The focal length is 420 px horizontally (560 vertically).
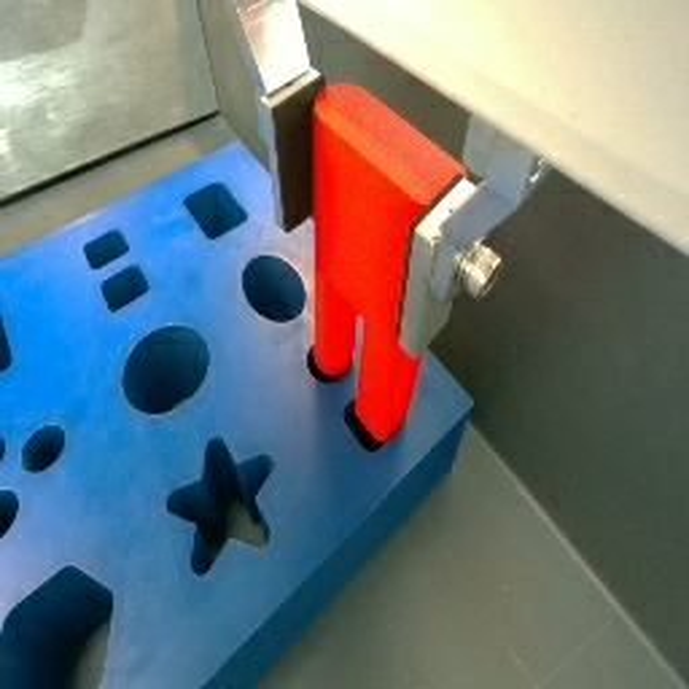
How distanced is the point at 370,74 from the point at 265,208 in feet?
0.304

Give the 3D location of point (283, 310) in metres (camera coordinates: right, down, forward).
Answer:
(-0.034, -0.017, 0.275)

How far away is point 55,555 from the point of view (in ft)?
0.545

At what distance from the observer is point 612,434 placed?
193mm

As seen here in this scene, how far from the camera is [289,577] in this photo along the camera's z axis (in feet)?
0.535

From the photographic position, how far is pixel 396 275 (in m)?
0.129

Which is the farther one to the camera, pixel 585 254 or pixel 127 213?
pixel 127 213

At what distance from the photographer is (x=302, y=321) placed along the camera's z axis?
0.746 ft

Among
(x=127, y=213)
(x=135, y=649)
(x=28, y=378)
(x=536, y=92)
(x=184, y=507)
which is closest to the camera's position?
(x=536, y=92)

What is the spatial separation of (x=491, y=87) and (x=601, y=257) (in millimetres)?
141

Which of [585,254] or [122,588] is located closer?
[122,588]

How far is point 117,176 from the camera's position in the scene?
37.8cm

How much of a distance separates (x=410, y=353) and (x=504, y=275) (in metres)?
0.114

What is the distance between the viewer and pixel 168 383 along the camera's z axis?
24.6cm

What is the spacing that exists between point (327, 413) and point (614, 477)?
0.137 m

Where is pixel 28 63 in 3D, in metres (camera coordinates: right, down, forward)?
(-0.270, -0.185, 0.365)

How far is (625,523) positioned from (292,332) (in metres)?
0.176

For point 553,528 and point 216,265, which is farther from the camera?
point 216,265

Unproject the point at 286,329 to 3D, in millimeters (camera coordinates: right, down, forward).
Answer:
(-27, -6, 224)

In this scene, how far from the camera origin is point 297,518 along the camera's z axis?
175 mm

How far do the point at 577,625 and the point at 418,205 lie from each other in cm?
18.3

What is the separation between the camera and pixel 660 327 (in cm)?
17.1

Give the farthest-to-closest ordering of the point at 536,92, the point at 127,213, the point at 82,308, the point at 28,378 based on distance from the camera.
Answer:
the point at 127,213
the point at 82,308
the point at 28,378
the point at 536,92
